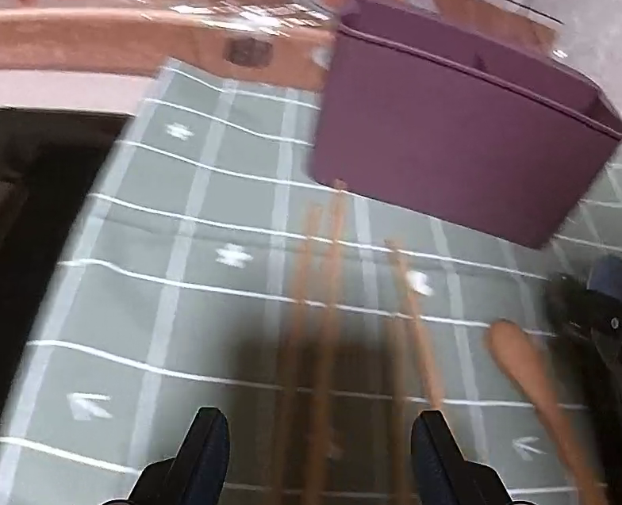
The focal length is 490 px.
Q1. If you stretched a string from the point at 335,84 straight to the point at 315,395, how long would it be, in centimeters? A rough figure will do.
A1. 17cm

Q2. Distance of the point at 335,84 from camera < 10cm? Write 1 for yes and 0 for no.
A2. 0

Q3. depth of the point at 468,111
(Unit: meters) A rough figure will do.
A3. 0.25m

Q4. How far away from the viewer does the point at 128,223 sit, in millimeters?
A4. 246mm

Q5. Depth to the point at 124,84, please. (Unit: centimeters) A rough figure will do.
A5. 35cm

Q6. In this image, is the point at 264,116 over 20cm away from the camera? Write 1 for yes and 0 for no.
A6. 1

